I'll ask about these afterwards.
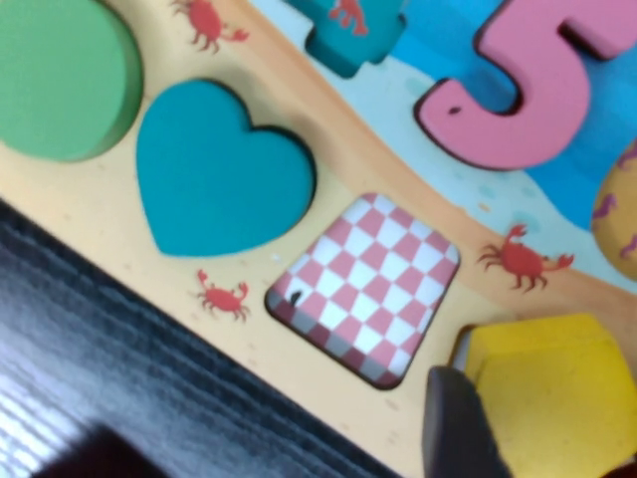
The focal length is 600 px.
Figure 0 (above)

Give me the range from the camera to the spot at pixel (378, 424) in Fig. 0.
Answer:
127 millimeters
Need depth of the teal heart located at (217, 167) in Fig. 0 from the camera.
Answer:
114 millimeters
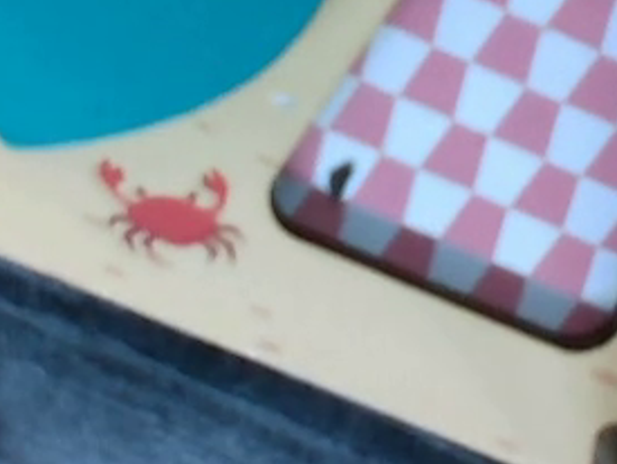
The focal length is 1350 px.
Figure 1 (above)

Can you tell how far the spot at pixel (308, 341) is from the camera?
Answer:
122 millimeters
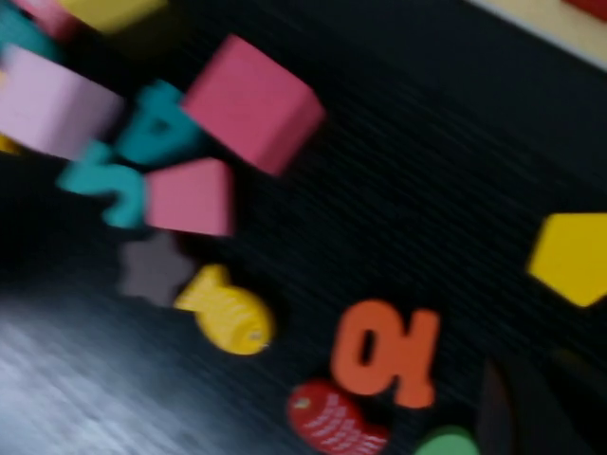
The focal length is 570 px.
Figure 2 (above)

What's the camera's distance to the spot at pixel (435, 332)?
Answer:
247 millimeters
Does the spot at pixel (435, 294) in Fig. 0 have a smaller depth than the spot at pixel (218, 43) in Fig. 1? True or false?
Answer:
false
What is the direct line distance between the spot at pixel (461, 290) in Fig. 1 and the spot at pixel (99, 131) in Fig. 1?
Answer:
34 millimeters
